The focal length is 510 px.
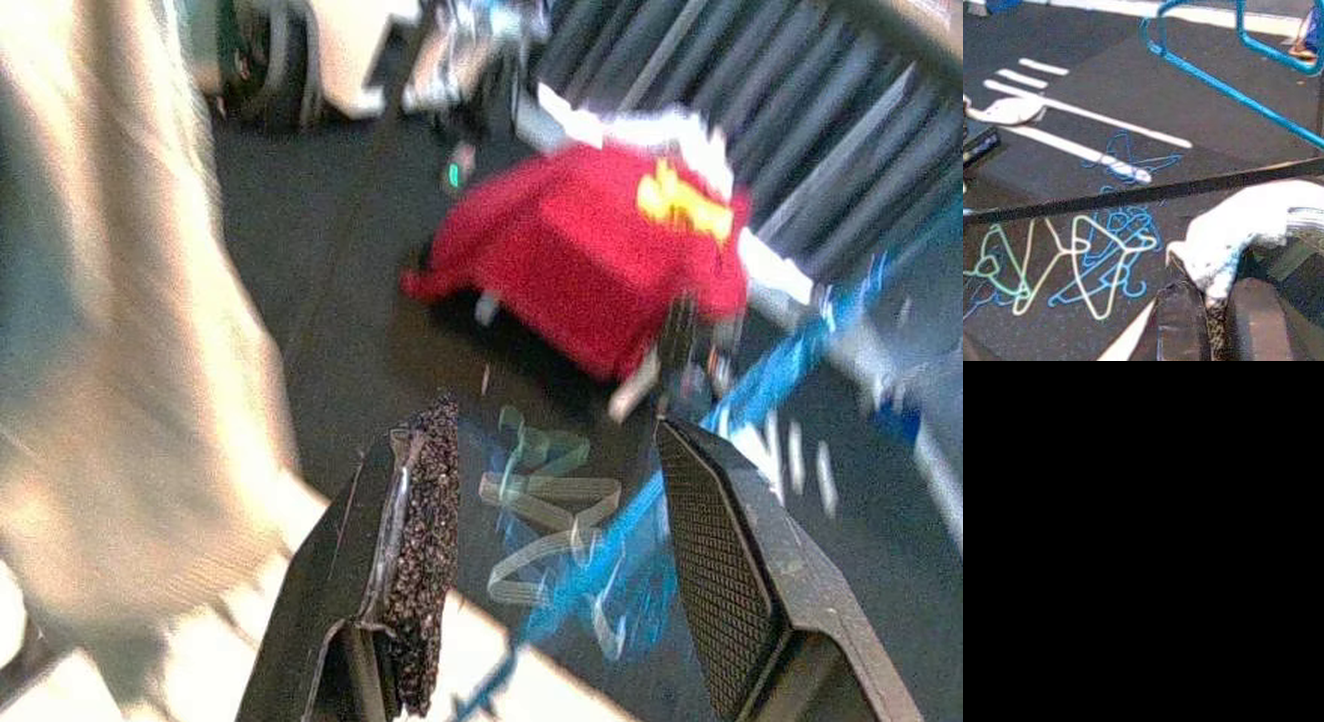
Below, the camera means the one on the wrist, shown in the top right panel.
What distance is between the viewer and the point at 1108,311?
1.127 metres

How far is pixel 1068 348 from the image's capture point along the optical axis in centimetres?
106.5

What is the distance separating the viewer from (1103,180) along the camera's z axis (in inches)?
60.17

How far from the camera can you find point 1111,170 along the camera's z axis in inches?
61.42

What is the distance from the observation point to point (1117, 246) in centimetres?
128.4

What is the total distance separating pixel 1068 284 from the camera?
3.952 feet
